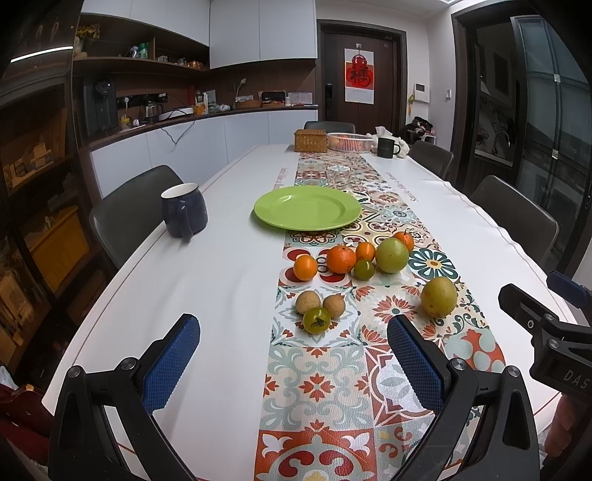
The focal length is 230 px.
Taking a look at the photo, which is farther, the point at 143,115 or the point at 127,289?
the point at 143,115

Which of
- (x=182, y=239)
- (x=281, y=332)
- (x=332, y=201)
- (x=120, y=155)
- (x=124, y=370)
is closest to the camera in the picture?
(x=124, y=370)

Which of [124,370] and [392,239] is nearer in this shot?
[124,370]

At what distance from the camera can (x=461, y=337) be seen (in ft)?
0.677

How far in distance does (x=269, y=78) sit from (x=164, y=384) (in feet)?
8.274

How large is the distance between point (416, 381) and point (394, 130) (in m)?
2.747

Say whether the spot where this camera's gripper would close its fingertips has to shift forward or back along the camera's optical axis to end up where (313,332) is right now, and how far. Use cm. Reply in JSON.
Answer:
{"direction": "forward", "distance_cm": 9.4}

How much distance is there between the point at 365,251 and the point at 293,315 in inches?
5.49

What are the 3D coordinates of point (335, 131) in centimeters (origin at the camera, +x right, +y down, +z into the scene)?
(29.0, -82.5, 138.7)

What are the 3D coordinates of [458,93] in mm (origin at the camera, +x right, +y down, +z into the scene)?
(1437, -1380, 1210)

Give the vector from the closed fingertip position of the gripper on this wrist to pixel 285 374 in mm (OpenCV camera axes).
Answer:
(-7, 83, 65)

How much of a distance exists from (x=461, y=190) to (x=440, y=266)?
2007 mm

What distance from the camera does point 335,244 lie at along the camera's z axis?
37.4cm

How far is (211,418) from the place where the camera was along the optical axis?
155 mm

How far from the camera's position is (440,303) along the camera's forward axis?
0.215 metres

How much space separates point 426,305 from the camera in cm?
23.0

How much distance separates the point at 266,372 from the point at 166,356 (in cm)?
14.9

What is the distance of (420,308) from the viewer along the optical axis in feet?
0.829

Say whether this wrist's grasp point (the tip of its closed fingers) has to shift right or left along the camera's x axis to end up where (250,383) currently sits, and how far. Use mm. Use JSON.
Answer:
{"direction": "left", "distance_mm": 40}

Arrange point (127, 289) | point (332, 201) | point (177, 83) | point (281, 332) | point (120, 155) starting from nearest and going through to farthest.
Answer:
1. point (281, 332)
2. point (127, 289)
3. point (332, 201)
4. point (120, 155)
5. point (177, 83)

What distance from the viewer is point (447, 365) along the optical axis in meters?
0.062

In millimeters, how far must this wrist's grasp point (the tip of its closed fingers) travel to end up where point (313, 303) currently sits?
119

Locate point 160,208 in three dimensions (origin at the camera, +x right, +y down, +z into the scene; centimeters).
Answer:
(-35.0, -11.4, 51.7)

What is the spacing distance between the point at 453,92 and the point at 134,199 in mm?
2393

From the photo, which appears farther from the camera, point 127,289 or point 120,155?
point 120,155

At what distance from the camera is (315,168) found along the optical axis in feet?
2.531

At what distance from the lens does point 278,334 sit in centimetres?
23.6
